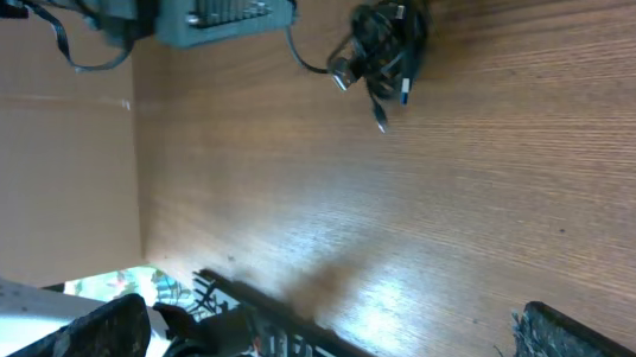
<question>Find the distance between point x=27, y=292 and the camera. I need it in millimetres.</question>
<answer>approximately 367 millimetres</answer>
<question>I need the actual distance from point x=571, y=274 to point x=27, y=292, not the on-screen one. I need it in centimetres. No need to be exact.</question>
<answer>approximately 46 centimetres</answer>
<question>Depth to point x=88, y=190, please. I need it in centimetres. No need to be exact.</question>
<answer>approximately 91 centimetres</answer>
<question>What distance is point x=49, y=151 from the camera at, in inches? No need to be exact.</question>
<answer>approximately 34 inches</answer>
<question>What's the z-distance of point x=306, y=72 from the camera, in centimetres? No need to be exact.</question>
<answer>approximately 46 centimetres</answer>
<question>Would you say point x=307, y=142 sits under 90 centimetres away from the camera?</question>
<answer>yes</answer>
